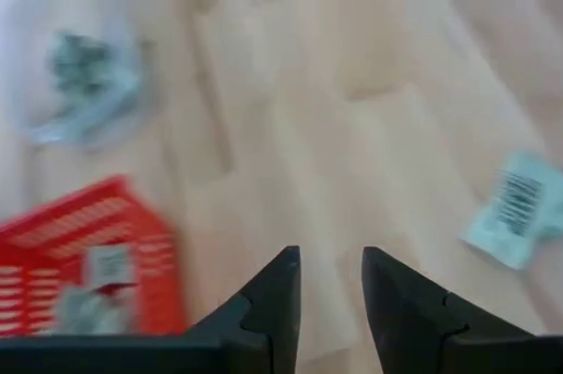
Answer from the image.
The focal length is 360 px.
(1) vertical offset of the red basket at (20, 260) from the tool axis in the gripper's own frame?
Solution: Down by 57 millimetres
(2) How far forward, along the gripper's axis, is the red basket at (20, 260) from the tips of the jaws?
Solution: Around 100 millimetres
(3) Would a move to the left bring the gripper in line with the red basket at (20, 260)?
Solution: Yes
